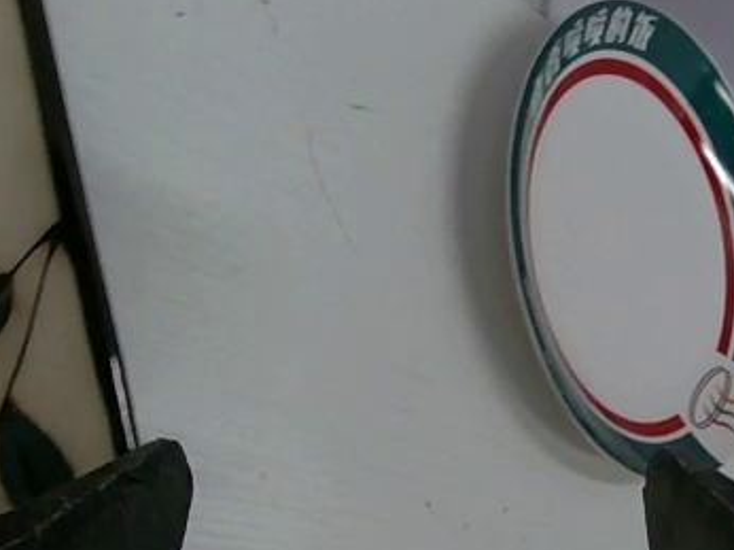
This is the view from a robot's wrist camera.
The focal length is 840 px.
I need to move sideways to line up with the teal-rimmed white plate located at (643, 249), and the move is 93 mm to the right.
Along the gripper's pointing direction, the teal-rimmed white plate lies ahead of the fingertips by 192 mm.
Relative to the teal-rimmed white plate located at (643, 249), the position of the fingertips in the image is lower.
